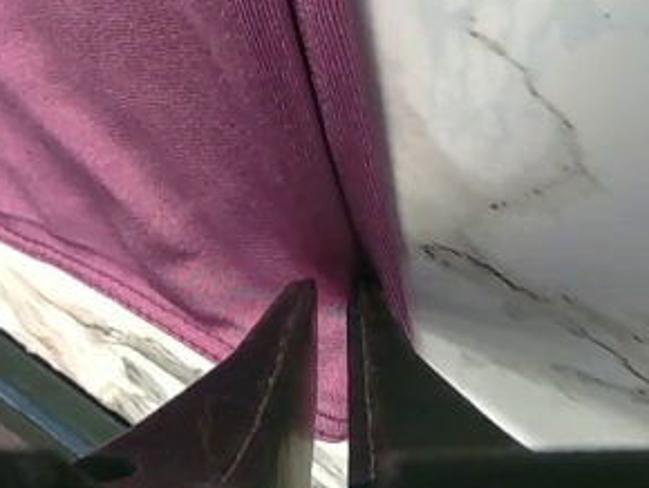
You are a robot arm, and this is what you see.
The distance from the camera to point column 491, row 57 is 9.8 centimetres.
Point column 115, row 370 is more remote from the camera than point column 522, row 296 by 15.0 centimetres.
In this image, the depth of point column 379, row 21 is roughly 10.5 centimetres.
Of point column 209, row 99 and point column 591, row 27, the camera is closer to point column 591, row 27.
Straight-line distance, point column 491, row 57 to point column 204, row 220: 7.8 centimetres.
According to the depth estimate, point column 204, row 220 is 16.3 centimetres from the camera.
